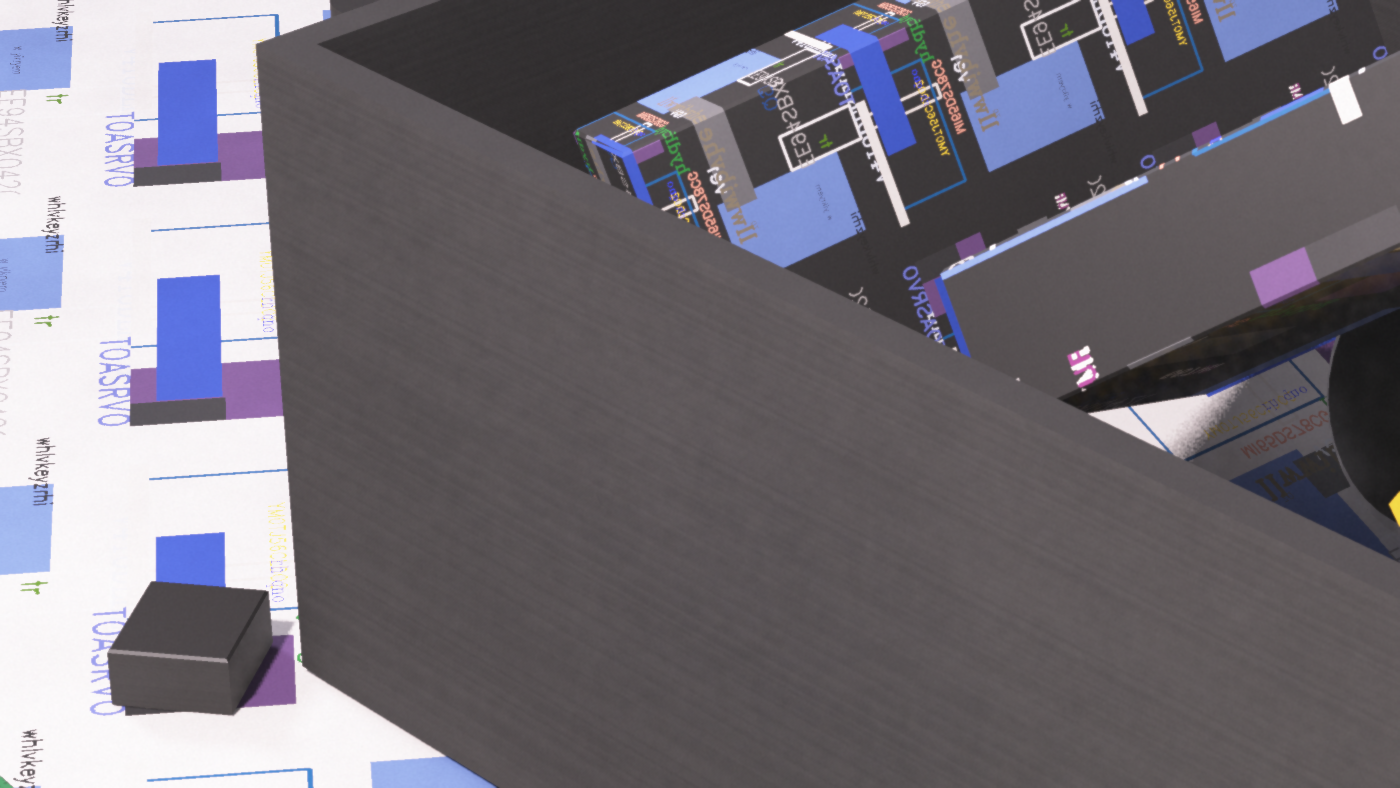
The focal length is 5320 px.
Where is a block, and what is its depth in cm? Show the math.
Position in the image: (190, 648)
Edges: (114, 641), (265, 654)
Size in pixels = √((265 - 114)² + (654 - 641)²) = 152 px
Actual size ≈ 4.0 cm
Depth = focal length × actual size / size in pixels = 5320 × 4.0 / 152 = 140.0 cm
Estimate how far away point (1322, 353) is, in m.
1.274
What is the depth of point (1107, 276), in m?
1.129
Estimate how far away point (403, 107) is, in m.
1.221
